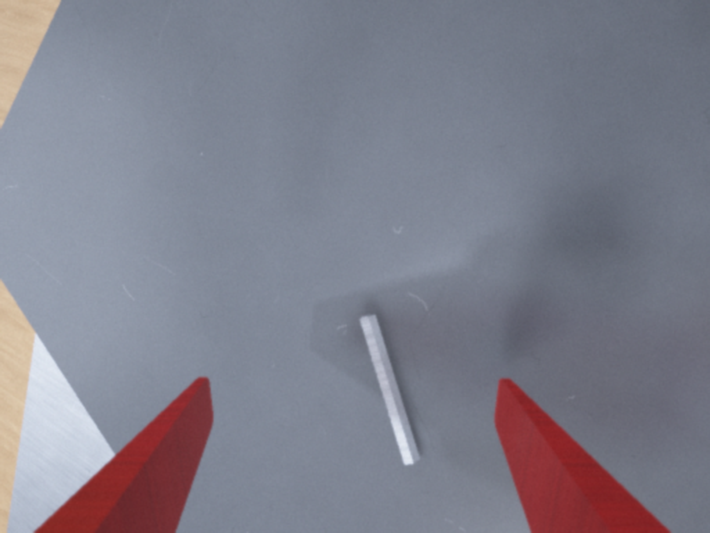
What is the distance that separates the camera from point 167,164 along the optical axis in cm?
17.3

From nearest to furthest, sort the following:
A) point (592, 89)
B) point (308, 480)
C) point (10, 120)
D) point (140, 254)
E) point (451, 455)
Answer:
point (592, 89) → point (451, 455) → point (308, 480) → point (140, 254) → point (10, 120)

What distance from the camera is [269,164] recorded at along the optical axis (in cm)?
15.4

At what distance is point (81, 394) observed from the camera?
205 millimetres

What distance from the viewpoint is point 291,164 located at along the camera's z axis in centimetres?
15.1

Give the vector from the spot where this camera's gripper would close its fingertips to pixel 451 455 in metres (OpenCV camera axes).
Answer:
(0.028, 0.022, 0.019)

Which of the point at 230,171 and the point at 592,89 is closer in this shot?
the point at 592,89

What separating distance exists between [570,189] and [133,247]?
156 mm

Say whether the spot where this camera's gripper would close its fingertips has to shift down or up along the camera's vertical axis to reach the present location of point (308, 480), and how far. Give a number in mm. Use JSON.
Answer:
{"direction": "down", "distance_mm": 39}

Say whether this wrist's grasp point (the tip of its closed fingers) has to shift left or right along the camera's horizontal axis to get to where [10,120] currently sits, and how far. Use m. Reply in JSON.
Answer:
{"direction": "left", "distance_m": 0.153}

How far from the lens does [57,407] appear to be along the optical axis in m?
0.213

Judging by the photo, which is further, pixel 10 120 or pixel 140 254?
pixel 10 120

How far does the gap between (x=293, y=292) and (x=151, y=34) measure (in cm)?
10.8

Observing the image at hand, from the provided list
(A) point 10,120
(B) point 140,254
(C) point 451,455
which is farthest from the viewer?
(A) point 10,120

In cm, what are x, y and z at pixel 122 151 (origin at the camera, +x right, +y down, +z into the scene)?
(-9.0, -4.4, 18.2)

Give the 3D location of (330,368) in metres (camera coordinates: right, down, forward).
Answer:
(-0.008, 0.033, 0.152)

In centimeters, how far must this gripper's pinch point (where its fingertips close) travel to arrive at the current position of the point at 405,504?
5.1

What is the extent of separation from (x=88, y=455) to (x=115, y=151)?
0.435ft

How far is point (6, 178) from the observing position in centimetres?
21.3

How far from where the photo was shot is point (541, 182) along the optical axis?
0.121 metres

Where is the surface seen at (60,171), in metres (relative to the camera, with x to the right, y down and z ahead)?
(-0.124, -0.040, 0.198)

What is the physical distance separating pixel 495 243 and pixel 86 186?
163 millimetres

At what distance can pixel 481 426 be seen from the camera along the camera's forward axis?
133 millimetres

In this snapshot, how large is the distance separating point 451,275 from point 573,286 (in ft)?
0.103

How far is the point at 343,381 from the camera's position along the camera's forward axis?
15.0cm

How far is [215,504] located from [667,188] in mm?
179
